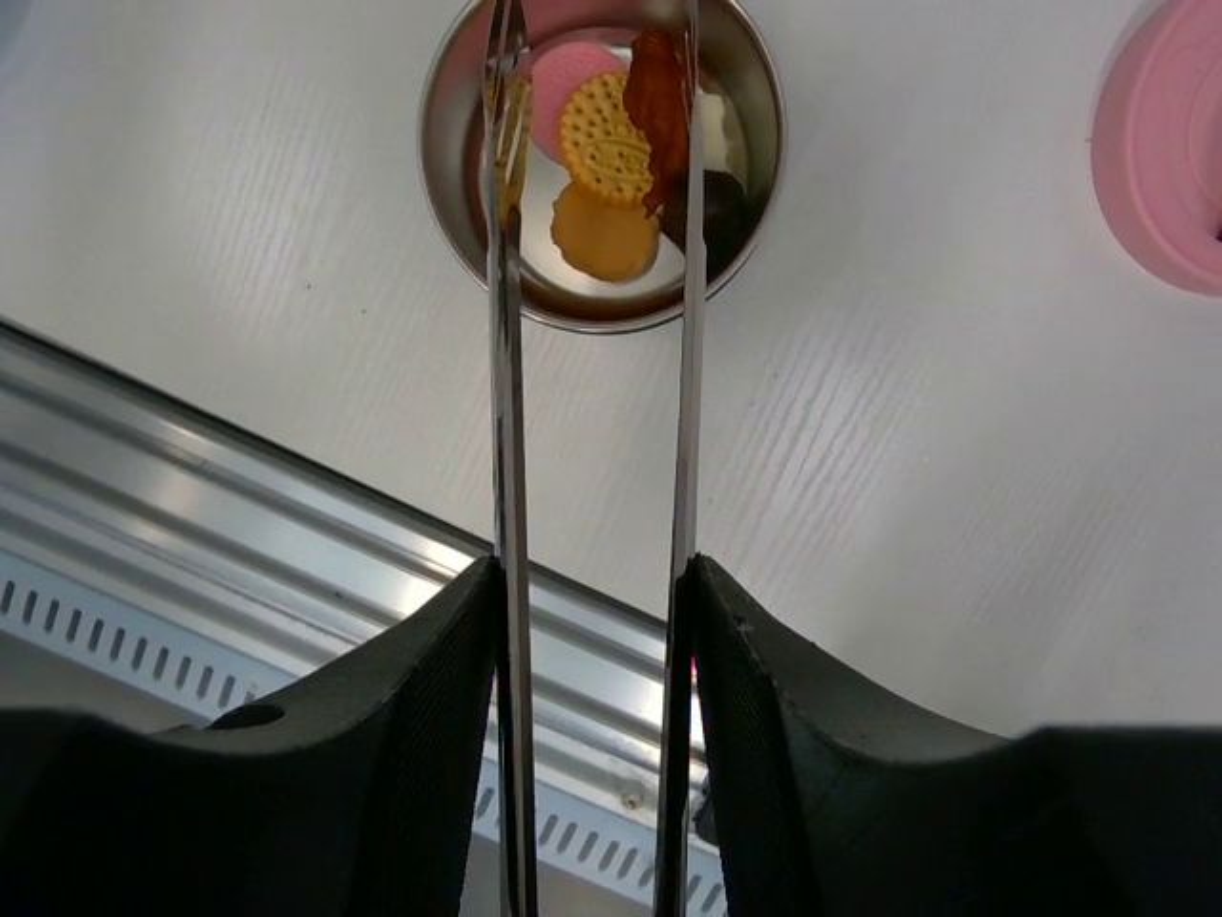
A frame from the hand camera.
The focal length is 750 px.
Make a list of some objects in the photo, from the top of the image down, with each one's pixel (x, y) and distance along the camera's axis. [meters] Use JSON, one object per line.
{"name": "metal bowl", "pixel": [736, 65], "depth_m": 0.254}
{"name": "pink round toy", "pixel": [556, 75], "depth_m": 0.275}
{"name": "orange toy food", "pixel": [657, 94], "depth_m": 0.258}
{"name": "pink round toy", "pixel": [1158, 128], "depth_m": 0.268}
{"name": "orange toy food", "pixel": [602, 151], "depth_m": 0.269}
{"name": "dark brown toy food", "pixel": [726, 214], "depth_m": 0.269}
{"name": "orange toy food", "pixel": [602, 241], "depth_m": 0.282}

